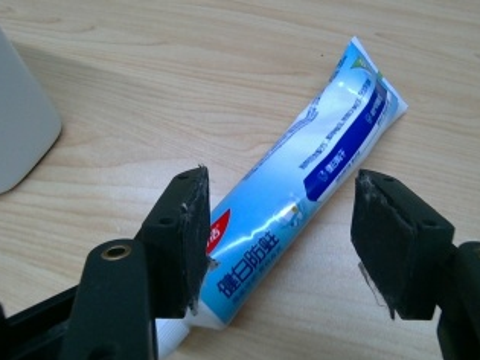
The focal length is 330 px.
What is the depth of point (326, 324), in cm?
15.3
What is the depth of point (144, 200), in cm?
18.7
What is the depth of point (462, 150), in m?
0.203
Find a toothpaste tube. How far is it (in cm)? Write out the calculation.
Pixel: (307, 176)
Opposite edges: (239, 182), (298, 232)
Size in pixels = √((298 - 239)² + (232 - 182)²) = 77 px
Physical size ≈ 3.8 cm
Depth = focal length · physical size / size in pixels = 330 · 3.8 / 77 = 16.3 cm
